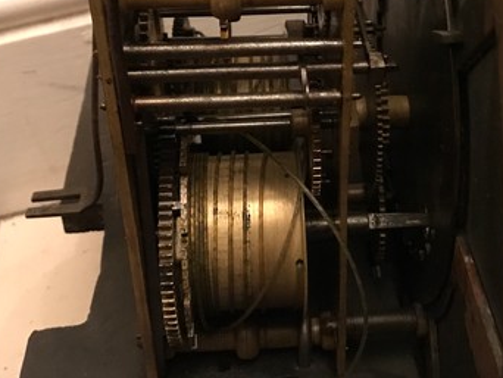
longest side of the gear wheel near <174, 240> (centimetres):
7.3
the steel rod near <237, 74> grip opening (centimetres):
0.5
measured distance the gear wheel near <174, 240> to the brass barrel near <246, 233> (centimetres):
2.5
grip width for the brass barrel (centimetres):
5.2
the steel rod near <237, 74> longest visible dimension (centimetres):
7.4
